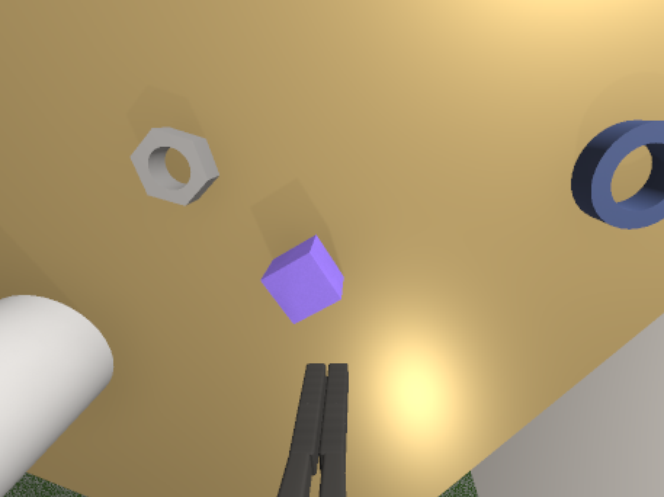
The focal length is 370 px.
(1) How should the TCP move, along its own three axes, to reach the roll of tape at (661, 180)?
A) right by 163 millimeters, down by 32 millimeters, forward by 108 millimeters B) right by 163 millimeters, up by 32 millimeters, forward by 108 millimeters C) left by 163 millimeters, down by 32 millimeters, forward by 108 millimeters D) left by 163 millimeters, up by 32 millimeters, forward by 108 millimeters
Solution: B
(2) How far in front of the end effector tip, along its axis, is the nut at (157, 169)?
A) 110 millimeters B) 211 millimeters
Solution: A
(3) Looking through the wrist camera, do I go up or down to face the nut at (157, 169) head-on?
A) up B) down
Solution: A
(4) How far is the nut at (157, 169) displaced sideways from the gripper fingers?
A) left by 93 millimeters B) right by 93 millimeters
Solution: A
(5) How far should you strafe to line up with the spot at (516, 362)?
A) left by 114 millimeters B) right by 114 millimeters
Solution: B
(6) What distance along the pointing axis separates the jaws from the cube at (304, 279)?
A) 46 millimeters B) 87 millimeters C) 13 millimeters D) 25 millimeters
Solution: B
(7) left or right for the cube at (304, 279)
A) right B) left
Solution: B
